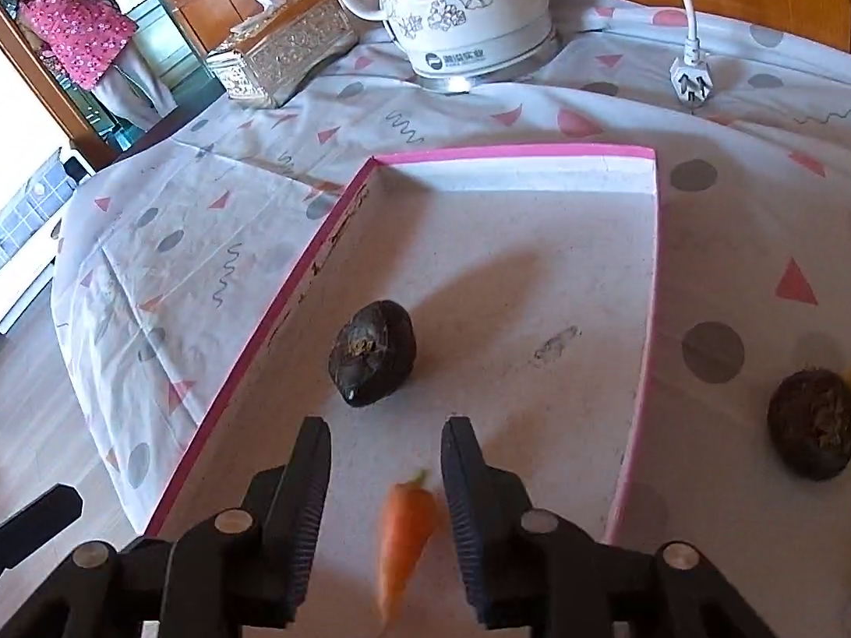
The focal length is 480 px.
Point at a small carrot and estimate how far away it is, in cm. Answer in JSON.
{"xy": [410, 509], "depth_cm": 16.6}
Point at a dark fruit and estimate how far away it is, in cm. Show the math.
Position in the image: (376, 348)
Edge pixels: (338, 389), (410, 317)
Size in pixels = sqrt((410 - 338)^2 + (389 - 317)^2) = 102 px
Physical size ≈ 4.5 cm
Distance from the camera = focal length * physical size / size in pixels = 480 * 4.5 / 102 = 21.2 cm
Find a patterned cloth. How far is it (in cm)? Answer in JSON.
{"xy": [85, 35], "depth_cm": 175.3}
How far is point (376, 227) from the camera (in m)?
0.308
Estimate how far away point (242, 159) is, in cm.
49.1
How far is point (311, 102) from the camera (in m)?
0.504
